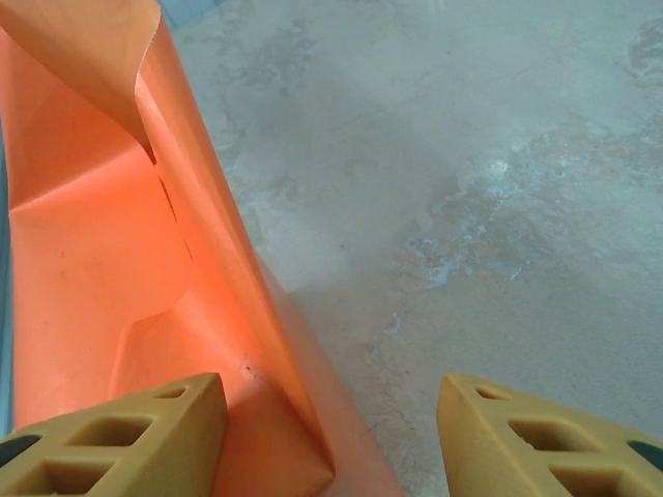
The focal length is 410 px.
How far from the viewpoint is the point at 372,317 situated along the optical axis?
0.26 meters

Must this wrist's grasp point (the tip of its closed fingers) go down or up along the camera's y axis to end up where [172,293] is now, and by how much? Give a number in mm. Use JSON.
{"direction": "up", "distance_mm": 21}

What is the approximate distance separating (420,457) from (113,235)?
0.584 feet

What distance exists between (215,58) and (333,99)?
0.680ft

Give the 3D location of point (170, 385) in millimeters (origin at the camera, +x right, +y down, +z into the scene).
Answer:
(-33, 29, 84)

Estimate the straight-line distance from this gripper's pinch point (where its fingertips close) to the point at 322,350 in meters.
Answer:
0.16

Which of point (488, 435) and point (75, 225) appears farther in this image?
point (75, 225)

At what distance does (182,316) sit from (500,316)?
186mm

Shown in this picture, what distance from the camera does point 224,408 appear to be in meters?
0.10

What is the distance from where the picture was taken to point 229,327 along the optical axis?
10.2 cm

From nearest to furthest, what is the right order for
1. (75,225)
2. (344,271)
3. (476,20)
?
(75,225) < (344,271) < (476,20)

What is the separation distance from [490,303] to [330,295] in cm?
10.0

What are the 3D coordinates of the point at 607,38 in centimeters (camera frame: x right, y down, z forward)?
(22.1, -16.4, 32.1)

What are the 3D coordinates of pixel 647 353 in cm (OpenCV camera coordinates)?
(15.8, 5.3, 20.1)

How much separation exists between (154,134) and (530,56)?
35.6cm

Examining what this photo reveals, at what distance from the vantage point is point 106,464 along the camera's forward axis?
0.193 feet

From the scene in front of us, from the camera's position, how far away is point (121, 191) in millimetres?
142

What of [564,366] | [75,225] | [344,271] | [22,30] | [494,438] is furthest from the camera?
[344,271]

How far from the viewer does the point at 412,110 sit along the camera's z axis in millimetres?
345

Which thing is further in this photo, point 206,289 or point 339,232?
point 339,232

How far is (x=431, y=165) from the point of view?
1.006 ft

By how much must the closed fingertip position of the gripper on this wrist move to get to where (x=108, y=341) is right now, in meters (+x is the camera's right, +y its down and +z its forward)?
(-0.061, -0.008, 0.017)

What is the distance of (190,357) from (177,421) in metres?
0.03

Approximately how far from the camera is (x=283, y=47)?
0.47 meters

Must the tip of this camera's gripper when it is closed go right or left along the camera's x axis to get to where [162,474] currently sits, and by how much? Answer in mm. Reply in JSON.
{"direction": "left", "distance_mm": 27}

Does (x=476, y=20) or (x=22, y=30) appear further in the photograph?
(x=476, y=20)

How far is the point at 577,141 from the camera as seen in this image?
0.28 m
